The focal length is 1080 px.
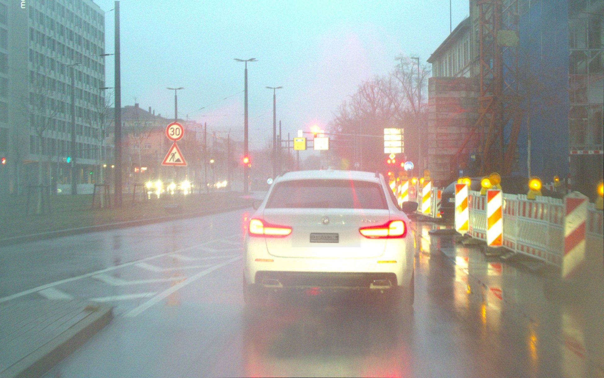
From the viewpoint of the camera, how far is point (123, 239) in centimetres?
3370

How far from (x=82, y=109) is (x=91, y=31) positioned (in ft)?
7.91

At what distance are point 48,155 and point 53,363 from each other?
29568 millimetres

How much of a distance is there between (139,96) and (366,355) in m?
24.4

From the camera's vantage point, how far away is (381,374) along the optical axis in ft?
33.5

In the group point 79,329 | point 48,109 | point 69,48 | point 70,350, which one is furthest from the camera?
point 48,109

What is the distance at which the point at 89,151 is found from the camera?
110ft

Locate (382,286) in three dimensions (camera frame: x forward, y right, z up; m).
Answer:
(10.31, 0.79, -0.96)

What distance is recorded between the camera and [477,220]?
23.6m

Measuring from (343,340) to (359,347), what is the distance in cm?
17

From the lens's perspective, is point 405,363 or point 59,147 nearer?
point 405,363

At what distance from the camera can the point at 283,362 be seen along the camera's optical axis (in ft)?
33.9

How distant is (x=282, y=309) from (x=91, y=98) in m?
24.2

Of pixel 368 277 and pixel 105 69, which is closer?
pixel 368 277

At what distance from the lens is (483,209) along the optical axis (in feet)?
76.9

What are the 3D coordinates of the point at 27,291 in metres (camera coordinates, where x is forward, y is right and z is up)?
(12.48, -3.16, -1.22)

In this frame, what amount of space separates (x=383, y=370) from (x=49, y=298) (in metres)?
3.51

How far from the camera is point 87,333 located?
8987 mm

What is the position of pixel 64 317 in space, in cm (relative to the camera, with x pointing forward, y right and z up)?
(961, -210, -117)

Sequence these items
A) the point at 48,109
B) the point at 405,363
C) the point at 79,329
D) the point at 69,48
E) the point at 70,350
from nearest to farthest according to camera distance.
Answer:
the point at 70,350 → the point at 79,329 → the point at 405,363 → the point at 69,48 → the point at 48,109

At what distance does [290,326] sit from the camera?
1036 cm

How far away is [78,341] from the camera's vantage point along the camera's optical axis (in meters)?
8.67

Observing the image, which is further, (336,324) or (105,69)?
(105,69)
